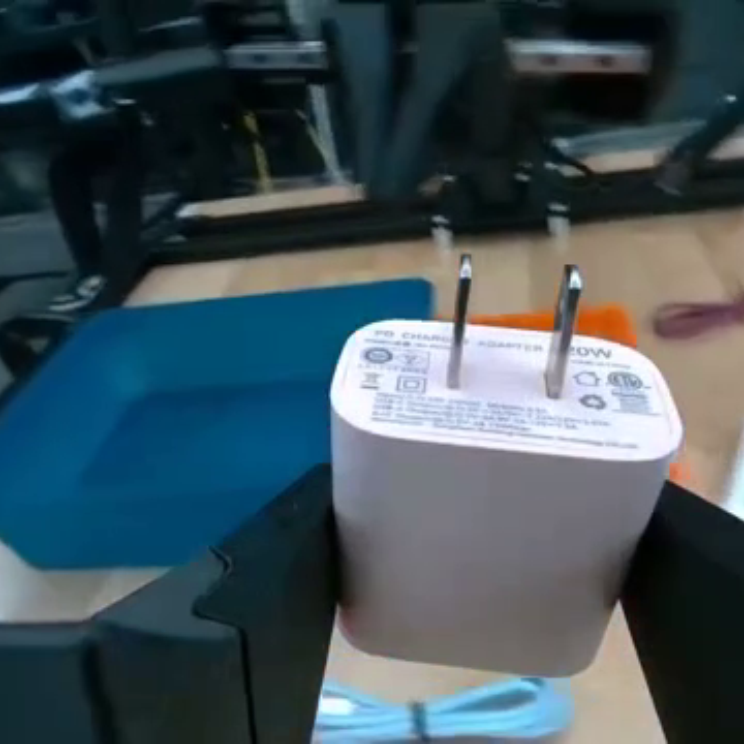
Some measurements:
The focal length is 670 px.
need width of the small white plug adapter Roughly 4.0cm.
